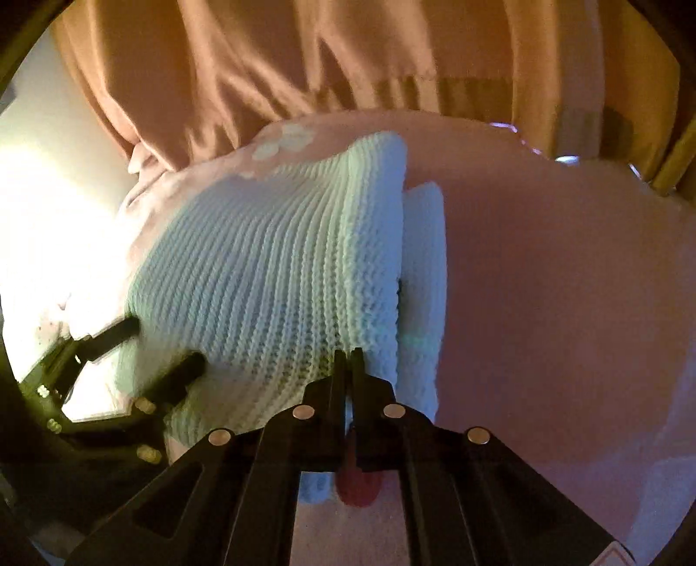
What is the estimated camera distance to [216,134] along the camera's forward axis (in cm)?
36.4

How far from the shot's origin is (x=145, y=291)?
148 mm

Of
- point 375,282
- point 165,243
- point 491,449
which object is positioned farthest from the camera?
point 165,243

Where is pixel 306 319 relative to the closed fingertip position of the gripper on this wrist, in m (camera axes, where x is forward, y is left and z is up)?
(0.007, 0.022, 0.023)

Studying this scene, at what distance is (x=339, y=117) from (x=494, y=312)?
0.323 m

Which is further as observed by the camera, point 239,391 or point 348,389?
point 239,391

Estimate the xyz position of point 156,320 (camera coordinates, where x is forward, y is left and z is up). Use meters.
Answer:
(0.144, 0.126, -0.018)

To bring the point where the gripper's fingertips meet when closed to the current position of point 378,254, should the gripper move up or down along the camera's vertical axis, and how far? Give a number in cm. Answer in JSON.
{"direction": "up", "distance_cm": 5.6}

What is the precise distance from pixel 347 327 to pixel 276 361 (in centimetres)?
4.3

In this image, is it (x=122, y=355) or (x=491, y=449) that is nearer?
(x=491, y=449)

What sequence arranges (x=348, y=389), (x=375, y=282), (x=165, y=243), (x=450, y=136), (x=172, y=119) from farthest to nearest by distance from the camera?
(x=172, y=119) > (x=450, y=136) > (x=165, y=243) > (x=375, y=282) > (x=348, y=389)

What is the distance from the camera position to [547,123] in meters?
0.197

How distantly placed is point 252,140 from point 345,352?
40.6 centimetres

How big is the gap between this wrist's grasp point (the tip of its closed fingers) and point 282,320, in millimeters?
42

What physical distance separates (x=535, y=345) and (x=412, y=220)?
0.123m

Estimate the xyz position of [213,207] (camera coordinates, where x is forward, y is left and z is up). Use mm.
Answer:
(184, 104, 67)

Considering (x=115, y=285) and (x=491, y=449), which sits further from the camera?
(x=115, y=285)

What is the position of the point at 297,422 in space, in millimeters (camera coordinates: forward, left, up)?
(76, 15, -41)

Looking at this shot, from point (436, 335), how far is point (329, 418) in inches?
3.48

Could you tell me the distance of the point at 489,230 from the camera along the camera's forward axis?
0.200 meters

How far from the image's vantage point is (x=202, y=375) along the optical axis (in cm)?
12.9

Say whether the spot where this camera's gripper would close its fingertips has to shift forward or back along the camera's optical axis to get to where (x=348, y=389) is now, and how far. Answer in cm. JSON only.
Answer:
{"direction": "back", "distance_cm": 2.7}

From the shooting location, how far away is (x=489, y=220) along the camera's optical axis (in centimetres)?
20.4

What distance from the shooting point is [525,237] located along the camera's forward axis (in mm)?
187

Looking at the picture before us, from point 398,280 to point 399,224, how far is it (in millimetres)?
31

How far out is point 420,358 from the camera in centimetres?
13.9

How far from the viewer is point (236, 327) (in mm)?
144
